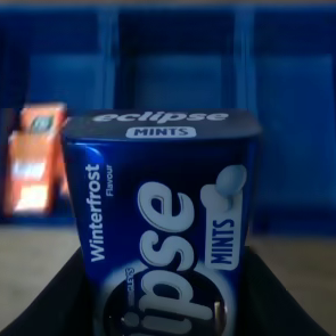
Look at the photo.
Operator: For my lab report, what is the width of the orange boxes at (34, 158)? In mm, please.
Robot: Probably around 33 millimetres.
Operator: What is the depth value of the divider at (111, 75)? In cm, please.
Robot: Depth: 26.0 centimetres.
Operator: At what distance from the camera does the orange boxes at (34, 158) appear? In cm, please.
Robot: 29.9 centimetres, roughly.
